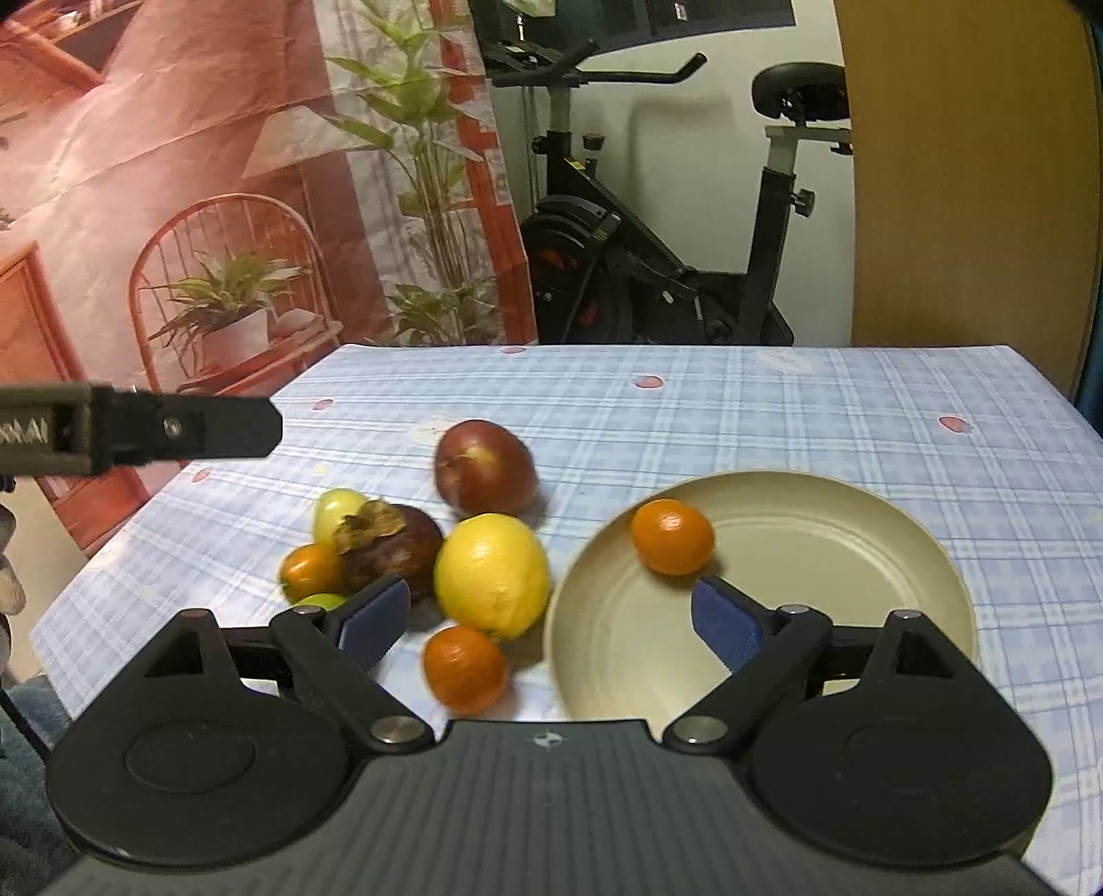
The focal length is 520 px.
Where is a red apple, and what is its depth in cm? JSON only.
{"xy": [484, 467], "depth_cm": 28.4}
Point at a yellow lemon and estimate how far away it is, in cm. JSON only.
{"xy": [491, 576], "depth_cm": 21.5}
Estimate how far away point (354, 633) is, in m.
0.105
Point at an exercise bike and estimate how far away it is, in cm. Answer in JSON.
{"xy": [626, 230], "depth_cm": 108.4}
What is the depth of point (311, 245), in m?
0.849
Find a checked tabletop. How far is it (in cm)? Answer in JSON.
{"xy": [759, 414], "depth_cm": 36.0}
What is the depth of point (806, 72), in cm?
52.9
